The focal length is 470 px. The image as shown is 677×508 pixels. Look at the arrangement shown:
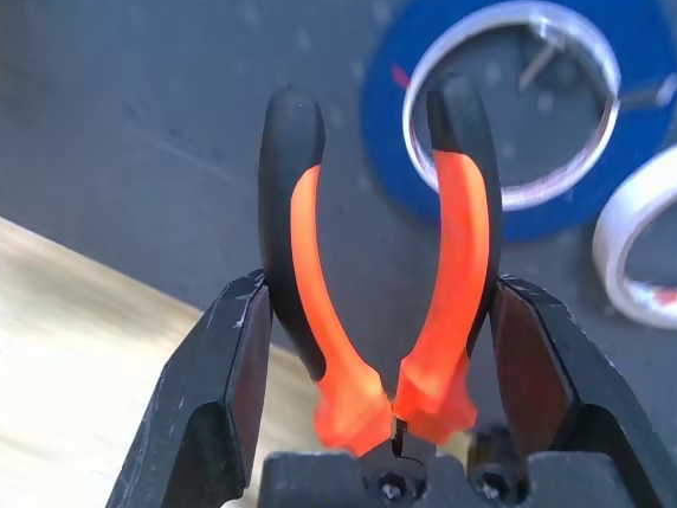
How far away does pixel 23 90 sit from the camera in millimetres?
251

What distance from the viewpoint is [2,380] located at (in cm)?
26.4

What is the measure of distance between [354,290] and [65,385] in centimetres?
17.9

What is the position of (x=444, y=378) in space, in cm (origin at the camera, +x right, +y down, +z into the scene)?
(2.9, 3.4, 12.8)

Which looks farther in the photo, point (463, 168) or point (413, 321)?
point (413, 321)

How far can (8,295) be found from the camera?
29.8 cm

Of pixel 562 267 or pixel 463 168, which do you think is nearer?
pixel 463 168

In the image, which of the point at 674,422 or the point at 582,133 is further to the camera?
the point at 674,422

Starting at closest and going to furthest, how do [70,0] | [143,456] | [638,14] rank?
[143,456]
[638,14]
[70,0]

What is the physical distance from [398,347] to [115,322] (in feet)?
0.615

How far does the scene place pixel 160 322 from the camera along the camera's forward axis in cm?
32.1

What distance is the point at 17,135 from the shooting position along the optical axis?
0.272 meters

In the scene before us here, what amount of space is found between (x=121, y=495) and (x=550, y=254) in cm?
21.5

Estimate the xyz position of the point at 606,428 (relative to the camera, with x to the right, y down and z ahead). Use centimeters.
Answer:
(4.7, 3.1, 8.1)

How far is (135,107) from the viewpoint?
0.782 feet

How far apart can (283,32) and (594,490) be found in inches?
7.54

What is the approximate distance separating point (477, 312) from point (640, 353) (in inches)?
7.49

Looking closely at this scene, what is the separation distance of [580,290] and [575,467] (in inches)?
7.71

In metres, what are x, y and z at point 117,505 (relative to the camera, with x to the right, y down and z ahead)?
(-0.032, 0.036, 0.067)

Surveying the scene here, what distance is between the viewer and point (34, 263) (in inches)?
12.54

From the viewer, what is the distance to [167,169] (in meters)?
0.259

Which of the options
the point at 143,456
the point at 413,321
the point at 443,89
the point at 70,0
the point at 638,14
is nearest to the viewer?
the point at 143,456

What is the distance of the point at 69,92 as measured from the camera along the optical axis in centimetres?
24.4
